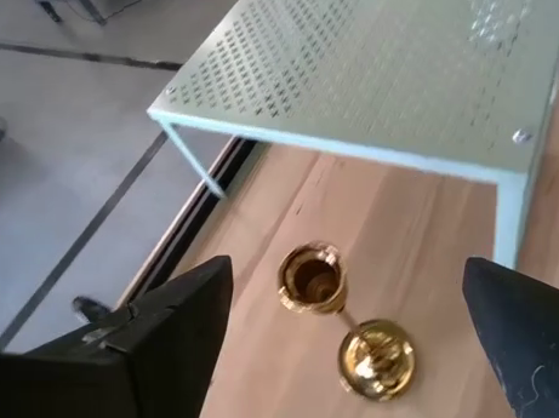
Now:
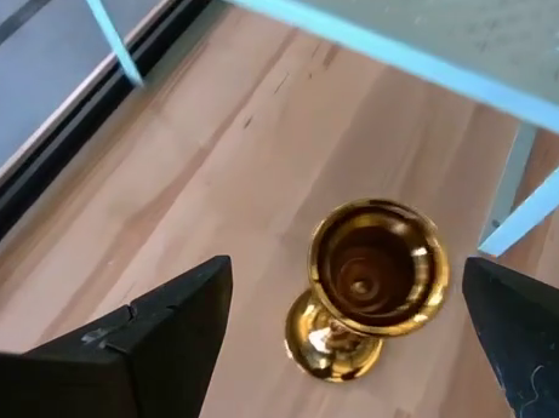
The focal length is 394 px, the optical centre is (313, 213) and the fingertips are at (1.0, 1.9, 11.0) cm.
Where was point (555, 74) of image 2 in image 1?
[462, 141]
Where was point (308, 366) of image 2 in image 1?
[359, 392]
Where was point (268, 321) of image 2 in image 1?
[325, 366]
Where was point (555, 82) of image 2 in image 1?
[464, 147]
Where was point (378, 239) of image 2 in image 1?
[323, 266]
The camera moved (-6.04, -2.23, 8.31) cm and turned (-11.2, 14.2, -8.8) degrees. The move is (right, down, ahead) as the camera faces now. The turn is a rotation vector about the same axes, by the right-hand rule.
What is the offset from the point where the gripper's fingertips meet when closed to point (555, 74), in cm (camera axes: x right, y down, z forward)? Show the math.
Same point in image 1: (462, 141)
Lens distortion: small
Without the rotation = (462, 141) rotated by (11.2, -14.2, 8.8) degrees = (377, 81)
Disparity in x = 377 - 555 = -178 px
Pixels from centre = 377 - 313 = 64 px
Depth = (focal length · move right - pixels from centre · move ahead) / disparity = (394 · (-6.04) - 64 · 8.31) / (-178) = (-2379.76 - 531.84) / (-178) = -2911.6 / (-178) = 16.4 cm
Right of the camera ≈ 10.2 cm
Down from the camera ≈ -5.9 cm
From the fingertips = (right, down, depth) - fingertips = (10.2, -5.9, 16.4) - (1.0, 1.9, 11.0) = (9.2, -7.8, 5.4) cm
Between the fingers? no
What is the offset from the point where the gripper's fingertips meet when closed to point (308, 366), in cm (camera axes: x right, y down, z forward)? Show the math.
Same point in image 1: (359, 392)
Lens distortion: small
Without the rotation = (359, 392) rotated by (11.2, -14.2, 8.8) degrees = (240, 304)
Disparity in x = 240 - 308 = -68 px
Pixels from centre = 240 - 313 = -73 px
Depth = (focal length · move right - pixels from centre · move ahead) / disparity = (394 · (-6.04) - (-73) · 8.31) / (-68) = (-2379.76 - (-606.63)) / (-68) = -1773.13 / (-68) = 26.1 cm
Right of the camera = (x - centre x) · depth / focal length = (308 - 313) · 26.1 / 394 = -0.3 cm
Down from the camera = (y - centre y) · depth / focal length = (366 - 213) · 26.1 / 394 = 10.1 cm
From the fingertips = (right, down, depth) - fingertips = (-0.3, 10.1, 26.1) - (1.0, 1.9, 11.0) = (-1.3, 8.2, 15.1) cm
Between the fingers? no
